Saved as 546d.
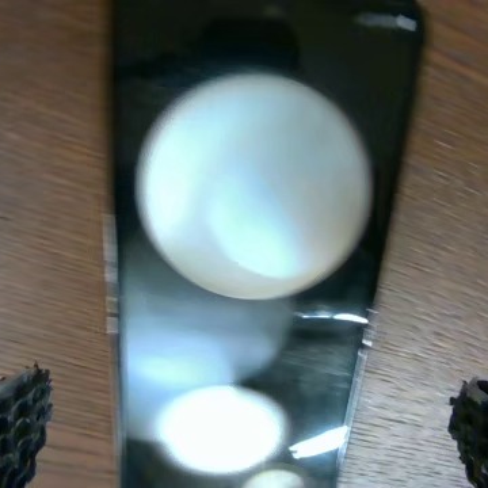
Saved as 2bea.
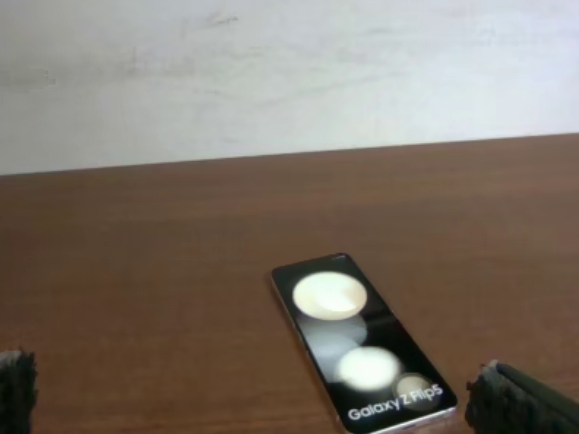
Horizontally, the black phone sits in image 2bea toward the right.
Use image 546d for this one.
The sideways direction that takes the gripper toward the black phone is right.
